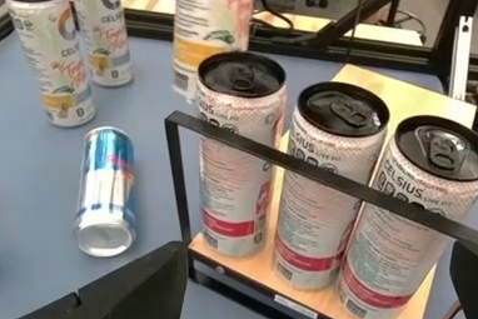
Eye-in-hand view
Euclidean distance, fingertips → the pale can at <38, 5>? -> 0.423 m
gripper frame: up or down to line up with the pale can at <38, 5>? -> Up
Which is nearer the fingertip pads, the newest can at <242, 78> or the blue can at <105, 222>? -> The newest can
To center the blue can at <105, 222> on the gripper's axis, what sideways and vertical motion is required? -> 0.162 m to the left, 0.088 m down
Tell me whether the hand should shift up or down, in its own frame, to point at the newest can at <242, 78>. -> Up
